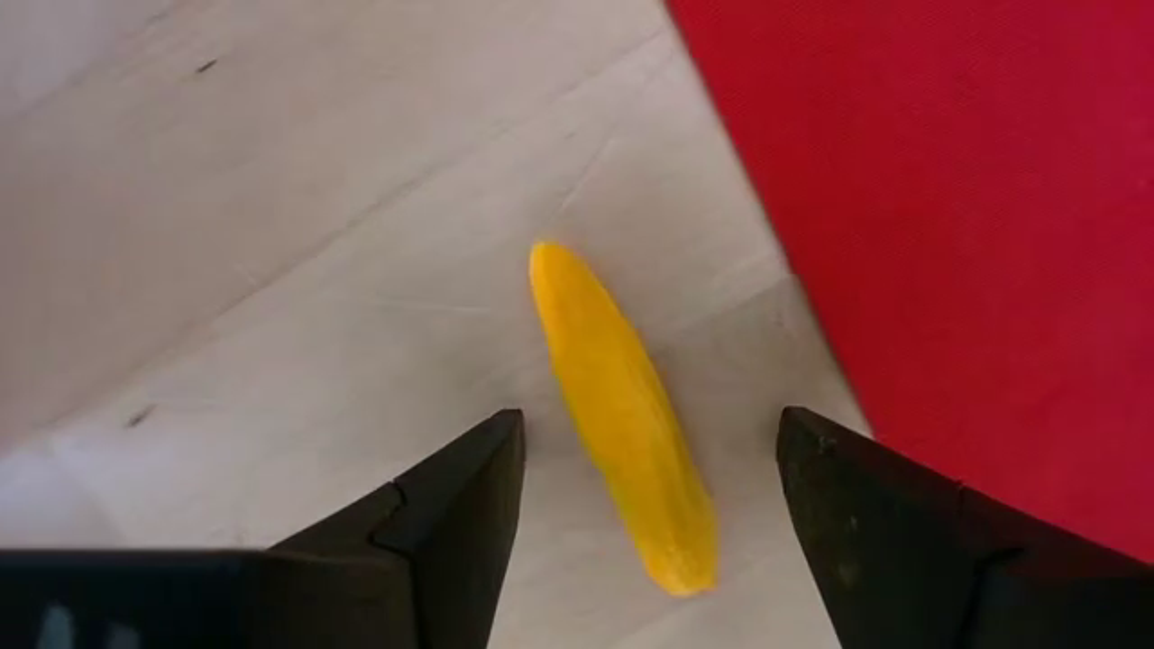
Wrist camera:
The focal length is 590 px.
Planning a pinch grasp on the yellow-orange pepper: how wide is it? 1.7 cm.
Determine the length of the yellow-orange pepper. 6.7 cm.
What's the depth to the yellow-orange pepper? 9.8 cm.
